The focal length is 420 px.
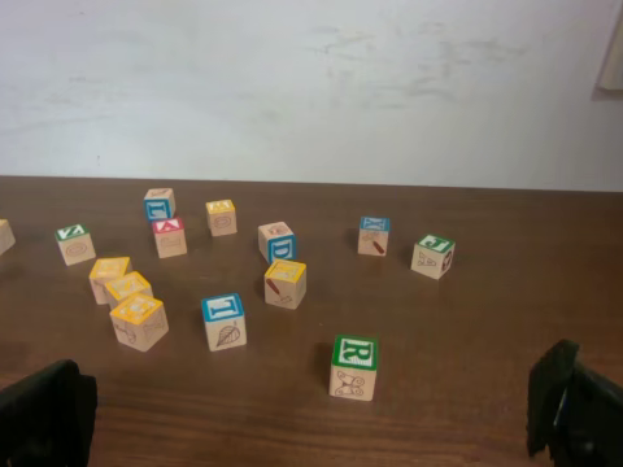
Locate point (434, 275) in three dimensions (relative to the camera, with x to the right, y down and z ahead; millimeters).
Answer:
(124, 43, 435)

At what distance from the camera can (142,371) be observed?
1.028 feet

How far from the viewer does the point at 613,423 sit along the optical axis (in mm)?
72

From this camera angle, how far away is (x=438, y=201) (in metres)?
0.596

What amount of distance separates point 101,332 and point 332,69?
427 mm

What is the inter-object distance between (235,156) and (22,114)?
326 mm

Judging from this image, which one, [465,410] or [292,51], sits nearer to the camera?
[465,410]

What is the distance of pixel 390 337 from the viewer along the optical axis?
355 mm

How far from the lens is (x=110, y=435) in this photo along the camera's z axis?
0.267 metres

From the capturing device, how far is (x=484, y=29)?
54.7 centimetres

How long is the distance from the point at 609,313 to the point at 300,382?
293mm

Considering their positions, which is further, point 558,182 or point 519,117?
point 558,182

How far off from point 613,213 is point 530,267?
8.52 inches

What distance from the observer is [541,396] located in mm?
91

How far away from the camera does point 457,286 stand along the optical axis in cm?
42.4

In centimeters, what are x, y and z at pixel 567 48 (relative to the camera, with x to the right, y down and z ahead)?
(33.4, -24.2, 56.3)

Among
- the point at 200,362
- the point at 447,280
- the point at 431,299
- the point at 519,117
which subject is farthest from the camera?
the point at 519,117

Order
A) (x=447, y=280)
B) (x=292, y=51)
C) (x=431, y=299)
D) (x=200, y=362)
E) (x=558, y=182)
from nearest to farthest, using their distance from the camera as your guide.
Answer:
(x=200, y=362), (x=431, y=299), (x=447, y=280), (x=292, y=51), (x=558, y=182)

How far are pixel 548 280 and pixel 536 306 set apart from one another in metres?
0.052

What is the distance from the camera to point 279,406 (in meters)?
0.291

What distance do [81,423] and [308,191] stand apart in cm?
53.8

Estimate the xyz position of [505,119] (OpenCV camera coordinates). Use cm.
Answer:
(27.2, -16.0, 60.3)

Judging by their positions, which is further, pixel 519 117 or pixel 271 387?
pixel 519 117
